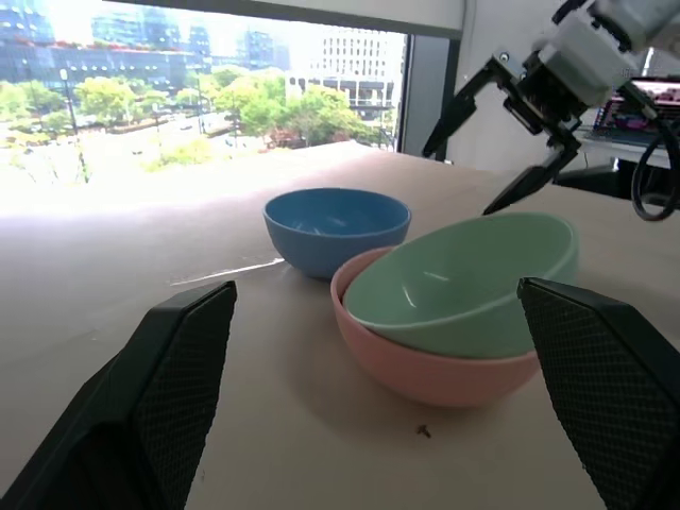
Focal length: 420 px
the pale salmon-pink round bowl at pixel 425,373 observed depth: 20 cm
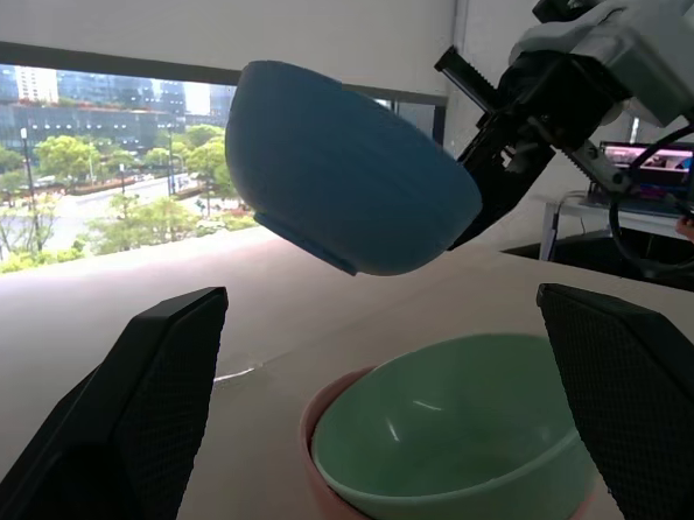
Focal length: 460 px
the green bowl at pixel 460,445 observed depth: 25 cm
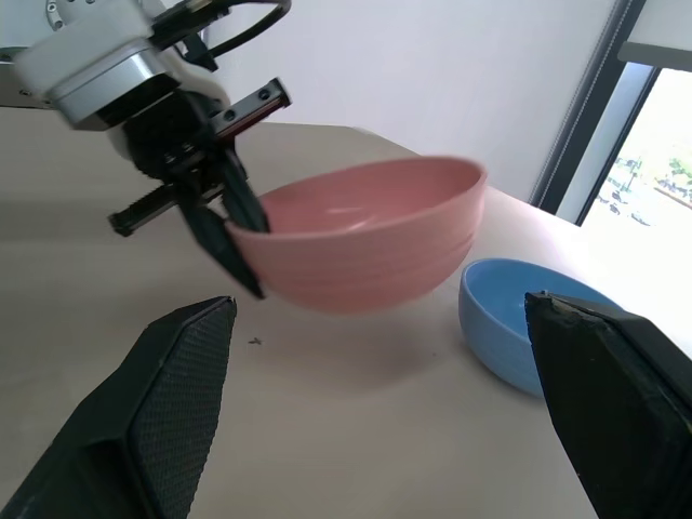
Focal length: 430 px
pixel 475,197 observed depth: 19 cm
